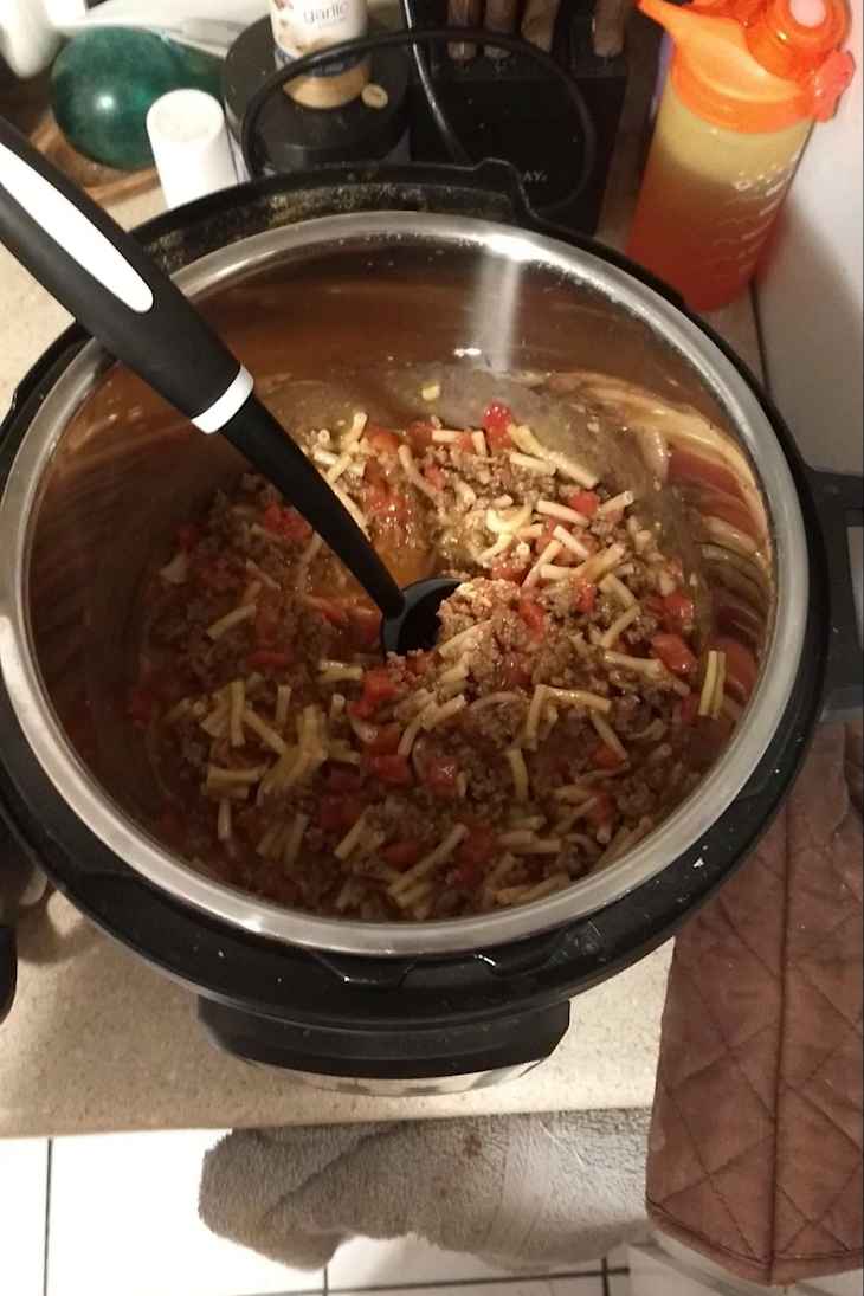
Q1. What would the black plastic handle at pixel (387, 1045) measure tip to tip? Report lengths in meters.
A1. 0.122 m

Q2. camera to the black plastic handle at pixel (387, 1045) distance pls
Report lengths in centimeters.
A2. 60.6 cm

